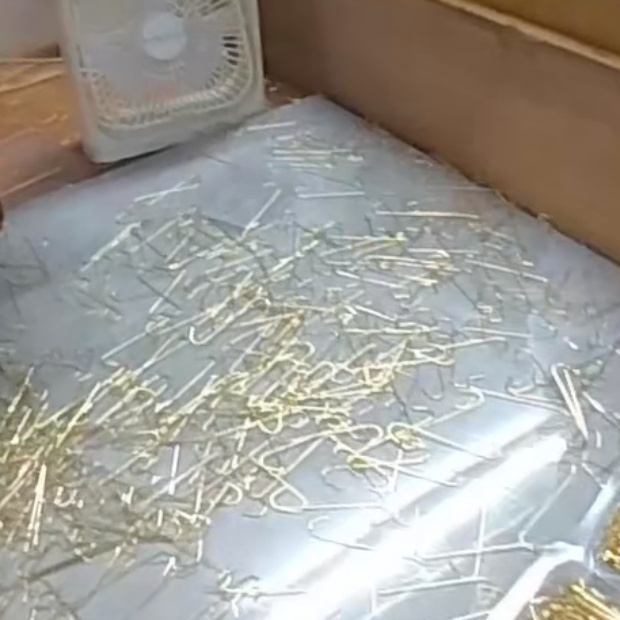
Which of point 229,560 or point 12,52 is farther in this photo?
point 12,52

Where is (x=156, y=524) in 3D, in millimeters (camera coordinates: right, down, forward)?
(-84, 116, 449)

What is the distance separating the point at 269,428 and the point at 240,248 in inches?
7.38

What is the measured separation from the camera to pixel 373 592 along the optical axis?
416 mm

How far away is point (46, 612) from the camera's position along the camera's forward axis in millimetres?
413

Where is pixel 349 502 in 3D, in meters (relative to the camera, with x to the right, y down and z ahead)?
(0.021, 0.105, 0.458)

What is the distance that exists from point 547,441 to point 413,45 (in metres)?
0.361

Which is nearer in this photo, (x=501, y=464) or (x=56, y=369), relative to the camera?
(x=501, y=464)

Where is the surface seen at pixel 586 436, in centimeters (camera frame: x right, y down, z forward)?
(15.8, 7.2, 48.4)

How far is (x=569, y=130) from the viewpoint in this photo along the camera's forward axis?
606 mm

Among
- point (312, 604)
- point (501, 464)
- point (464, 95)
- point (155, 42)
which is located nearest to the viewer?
point (312, 604)

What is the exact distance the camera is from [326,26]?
779mm

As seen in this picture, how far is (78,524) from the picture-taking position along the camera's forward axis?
45.0 cm

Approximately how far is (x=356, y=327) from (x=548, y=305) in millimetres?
135

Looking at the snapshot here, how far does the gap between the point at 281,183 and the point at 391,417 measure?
0.911 ft

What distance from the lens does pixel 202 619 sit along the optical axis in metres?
0.409

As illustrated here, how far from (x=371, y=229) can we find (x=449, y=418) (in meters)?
0.200

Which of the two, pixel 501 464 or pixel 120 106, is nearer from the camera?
pixel 501 464

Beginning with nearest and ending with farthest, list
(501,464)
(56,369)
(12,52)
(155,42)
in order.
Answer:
(501,464)
(56,369)
(155,42)
(12,52)

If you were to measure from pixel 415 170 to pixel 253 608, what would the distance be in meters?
0.428

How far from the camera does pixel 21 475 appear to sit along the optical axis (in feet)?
1.572

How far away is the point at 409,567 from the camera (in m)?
0.426

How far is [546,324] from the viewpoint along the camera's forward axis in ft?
1.833
